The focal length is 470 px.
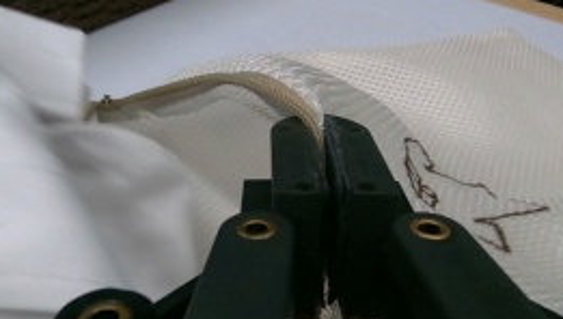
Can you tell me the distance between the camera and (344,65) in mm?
306

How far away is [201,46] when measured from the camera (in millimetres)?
338

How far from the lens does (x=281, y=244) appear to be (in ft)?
0.226

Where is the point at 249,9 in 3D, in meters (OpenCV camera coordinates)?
(-0.027, -0.123, 0.380)

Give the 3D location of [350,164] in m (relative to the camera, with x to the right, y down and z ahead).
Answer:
(0.013, 0.001, 0.087)

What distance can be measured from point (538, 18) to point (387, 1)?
0.412 feet

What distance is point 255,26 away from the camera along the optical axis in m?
0.361

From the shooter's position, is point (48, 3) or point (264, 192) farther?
point (48, 3)

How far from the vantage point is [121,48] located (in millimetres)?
333

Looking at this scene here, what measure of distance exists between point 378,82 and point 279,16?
0.396ft

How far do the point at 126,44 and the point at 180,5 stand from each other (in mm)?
70

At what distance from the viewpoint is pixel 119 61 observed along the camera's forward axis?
321 mm

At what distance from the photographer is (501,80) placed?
11.87 inches

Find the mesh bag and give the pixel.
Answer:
[518, 128]

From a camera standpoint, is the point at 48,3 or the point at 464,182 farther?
the point at 48,3

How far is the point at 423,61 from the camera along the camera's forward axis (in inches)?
12.29

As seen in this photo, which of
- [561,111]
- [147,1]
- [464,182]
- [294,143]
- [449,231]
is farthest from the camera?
[147,1]

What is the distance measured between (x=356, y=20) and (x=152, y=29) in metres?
0.161
